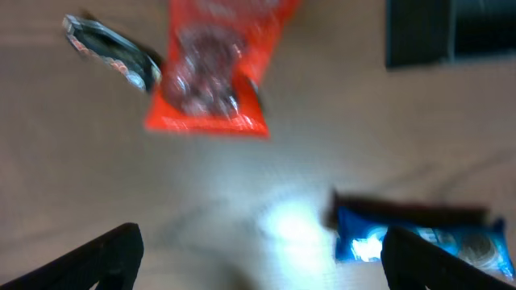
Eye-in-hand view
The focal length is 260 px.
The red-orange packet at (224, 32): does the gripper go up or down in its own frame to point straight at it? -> You'd move up.
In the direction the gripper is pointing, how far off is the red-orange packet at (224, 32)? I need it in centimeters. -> Approximately 19.0 centimeters.
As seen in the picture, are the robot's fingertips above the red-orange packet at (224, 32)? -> No.
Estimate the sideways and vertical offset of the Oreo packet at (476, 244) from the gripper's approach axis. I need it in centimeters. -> Shift 20.7 centimeters to the right and 12.2 centimeters down.
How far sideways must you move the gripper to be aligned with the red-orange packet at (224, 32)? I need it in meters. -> 0.032 meters to the left or so.
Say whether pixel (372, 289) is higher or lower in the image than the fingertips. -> Pixel (372, 289) is lower in the image.
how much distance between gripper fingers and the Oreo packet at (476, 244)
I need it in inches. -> The Oreo packet at (476, 244) is 10.4 inches away.
